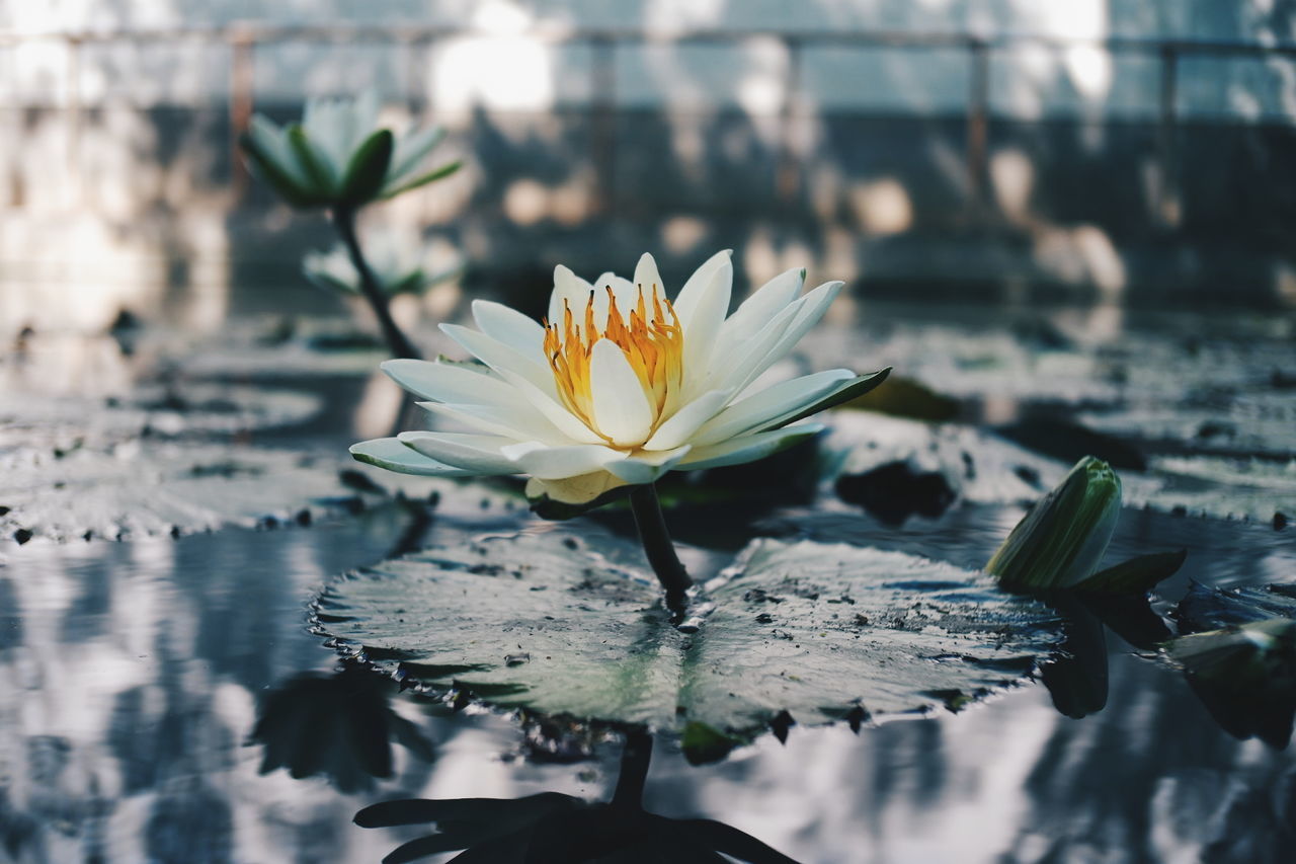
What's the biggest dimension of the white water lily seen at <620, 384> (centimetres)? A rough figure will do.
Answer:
Approximately 13 cm.
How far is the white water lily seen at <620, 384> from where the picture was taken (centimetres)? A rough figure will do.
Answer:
Approximately 43 cm.
